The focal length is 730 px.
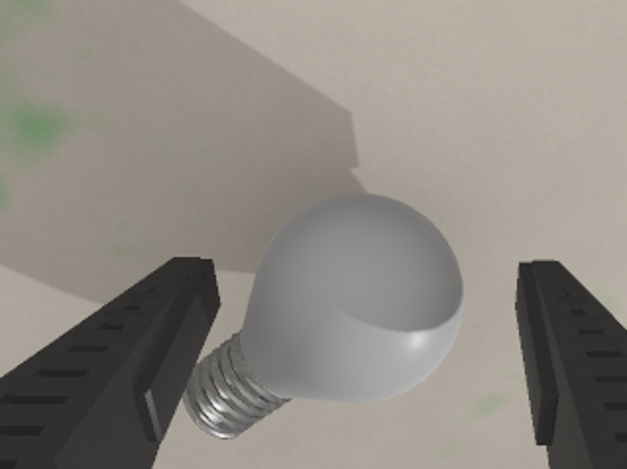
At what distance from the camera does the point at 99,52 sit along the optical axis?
114 millimetres

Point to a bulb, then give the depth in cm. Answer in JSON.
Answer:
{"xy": [335, 314], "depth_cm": 9.5}

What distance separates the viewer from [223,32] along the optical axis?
0.110m

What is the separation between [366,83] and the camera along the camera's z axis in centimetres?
11.1

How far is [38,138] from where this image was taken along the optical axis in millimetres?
122

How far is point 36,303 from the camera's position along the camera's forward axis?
0.137 m

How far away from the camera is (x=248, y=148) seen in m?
0.118
